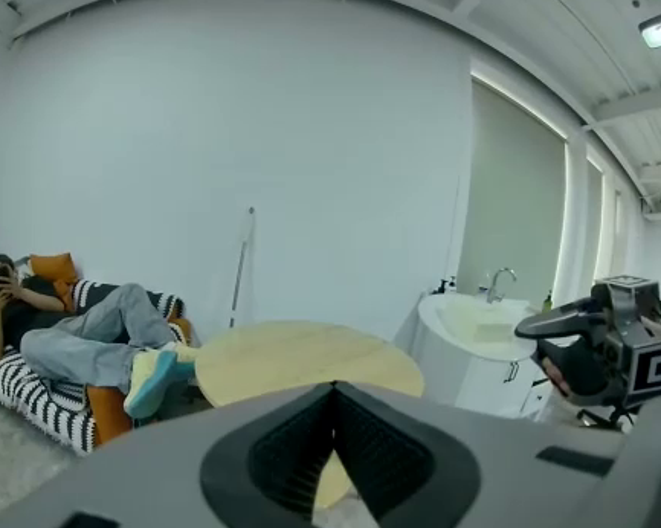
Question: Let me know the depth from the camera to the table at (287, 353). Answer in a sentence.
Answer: It's roughly 23.2 in from the lens.

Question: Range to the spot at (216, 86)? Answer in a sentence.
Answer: It's roughly 39.7 in from the lens.

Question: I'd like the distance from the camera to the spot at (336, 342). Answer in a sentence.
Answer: It's 28.0 in away.

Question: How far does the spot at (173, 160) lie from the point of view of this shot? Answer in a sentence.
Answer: It's about 40.2 in away.

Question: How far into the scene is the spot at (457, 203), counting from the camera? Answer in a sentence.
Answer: It's about 50.1 in away.

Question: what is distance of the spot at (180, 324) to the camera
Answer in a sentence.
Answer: The camera is 40.6 in from the spot at (180, 324).

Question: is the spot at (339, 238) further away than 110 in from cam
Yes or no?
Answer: no

